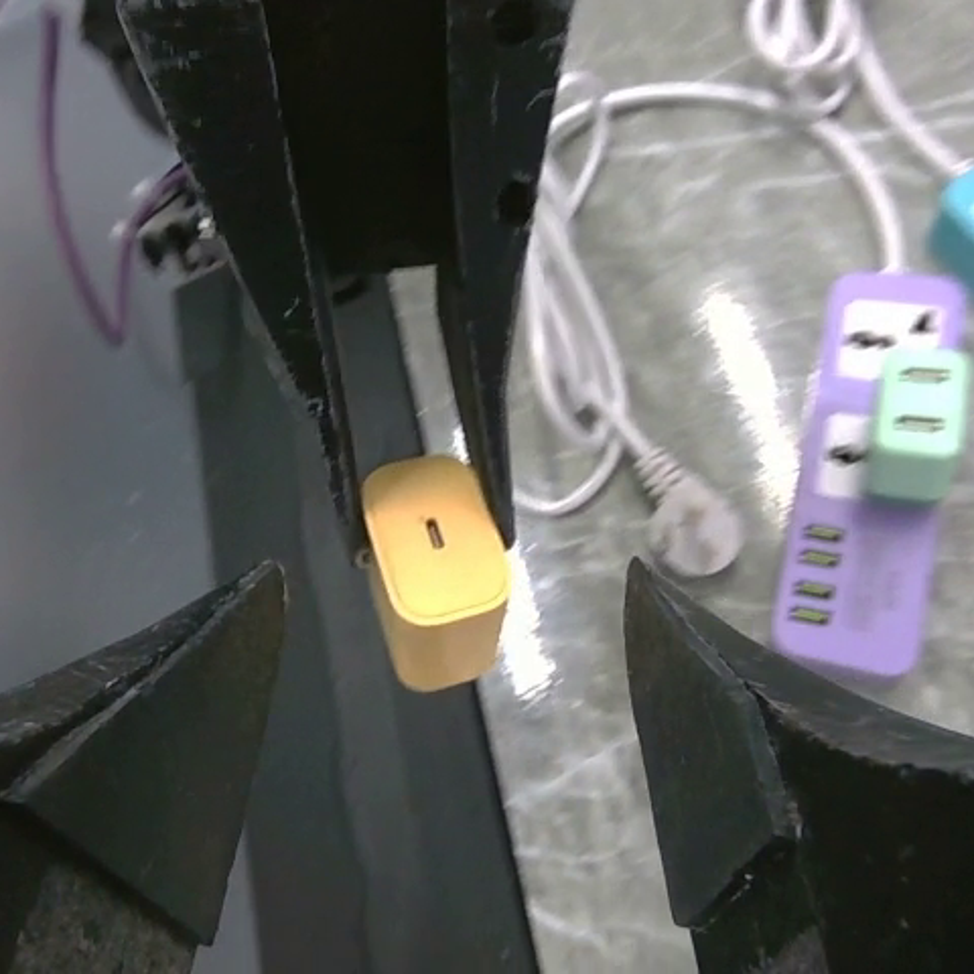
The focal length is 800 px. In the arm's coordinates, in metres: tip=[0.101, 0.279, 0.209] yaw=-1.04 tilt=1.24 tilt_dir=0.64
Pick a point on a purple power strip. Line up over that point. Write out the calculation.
Purple power strip: at (861, 552)
Spot straight below the gripper: (486, 606)
Error right in the image ≈ 0.096 m
Error up in the image ≈ 0.042 m
Image right, in the arm's axes = (cos(yaw), sin(yaw)) = (cos(-1.04), sin(-1.04)) = (0.506, -0.862)
Image up, in the arm's axes = (-sin(yaw), cos(yaw)) = (0.862, 0.506)
Move = error right × image right + error up × image up = 0.096 × (0.506, -0.862) + 0.042 × (0.862, 0.506) = (0.085, -0.062) m
New position = tip + move = (0.101, 0.279) + (0.085, -0.062) = (0.186, 0.217) m
Length of the move = √(0.085² + (-0.062)²) = 0.105 m
Lined up before the move (within 0.02 m)? 0.105 ≥ 0.02, so no
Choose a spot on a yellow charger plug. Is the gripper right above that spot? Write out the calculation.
Yellow charger plug: at (443, 583)
Spot straight below the gripper: (486, 606)
Error right in the image ≈ -0.009 m
Error up in the image ≈ 0.004 m
Image right, in the arm's axes = (cos(yaw), sin(yaw)) = (cos(-1.04), sin(-1.04)) = (0.506, -0.862)
Image up, in the arm's axes = (-sin(yaw), cos(yaw)) = (0.862, 0.506)
Move = error right × image right + error up × image up = -0.009 × (0.506, -0.862) + 0.004 × (0.862, 0.506) = (-0.001, 0.010) m
New position = tip + move = (0.101, 0.279) + (-0.001, 0.010) = (0.100, 0.289) m
Length of the move = √((-0.001)² + 0.010²) = 0.010 m
Lined up (within 0.02 m)? 0.010 < 0.02, so yes
